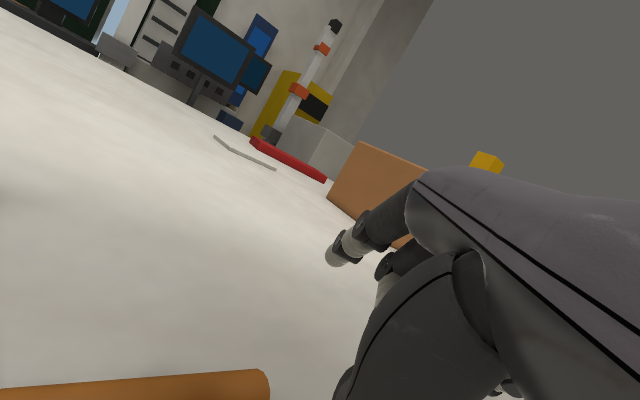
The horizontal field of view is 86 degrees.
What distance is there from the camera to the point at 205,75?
261.8 centimetres

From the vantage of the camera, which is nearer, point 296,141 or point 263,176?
point 263,176

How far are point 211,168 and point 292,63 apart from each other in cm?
475.3

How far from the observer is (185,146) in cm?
98.5

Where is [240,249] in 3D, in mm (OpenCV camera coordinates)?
(-113, 70, 487)

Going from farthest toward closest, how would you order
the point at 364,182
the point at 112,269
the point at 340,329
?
the point at 364,182, the point at 340,329, the point at 112,269

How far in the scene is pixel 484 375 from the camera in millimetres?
69

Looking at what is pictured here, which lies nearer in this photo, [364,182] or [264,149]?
[364,182]

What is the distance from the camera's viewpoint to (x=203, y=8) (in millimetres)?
4277

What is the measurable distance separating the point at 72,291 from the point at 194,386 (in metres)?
0.129

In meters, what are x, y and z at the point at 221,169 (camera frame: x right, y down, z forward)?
(-0.274, -0.085, 0.953)

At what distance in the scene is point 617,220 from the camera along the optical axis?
5.2 centimetres

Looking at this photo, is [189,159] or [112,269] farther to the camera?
[189,159]

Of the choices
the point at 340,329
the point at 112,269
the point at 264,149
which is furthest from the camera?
the point at 264,149

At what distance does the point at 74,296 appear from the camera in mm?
243

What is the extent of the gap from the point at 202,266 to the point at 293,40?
5.301 meters

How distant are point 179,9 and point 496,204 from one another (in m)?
4.661

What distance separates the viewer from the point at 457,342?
68mm

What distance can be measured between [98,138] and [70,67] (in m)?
0.845

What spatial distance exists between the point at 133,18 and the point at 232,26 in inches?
85.46

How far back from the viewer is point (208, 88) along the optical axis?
3.167 m

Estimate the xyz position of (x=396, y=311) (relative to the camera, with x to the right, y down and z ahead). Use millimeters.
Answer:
(17, 25, 78)

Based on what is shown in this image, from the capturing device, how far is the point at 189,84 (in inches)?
121.19
